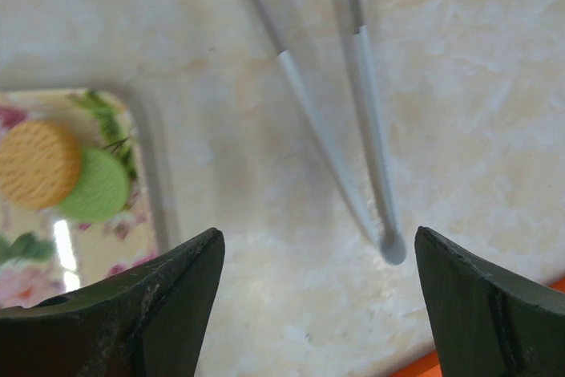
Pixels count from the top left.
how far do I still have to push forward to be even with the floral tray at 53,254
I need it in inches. 0.9
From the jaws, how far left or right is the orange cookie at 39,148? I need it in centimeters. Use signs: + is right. -15.2
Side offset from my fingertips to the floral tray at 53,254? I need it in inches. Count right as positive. -6.5
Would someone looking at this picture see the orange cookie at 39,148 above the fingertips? yes
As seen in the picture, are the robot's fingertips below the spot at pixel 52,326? no
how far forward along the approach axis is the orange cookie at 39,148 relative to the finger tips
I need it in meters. 0.055
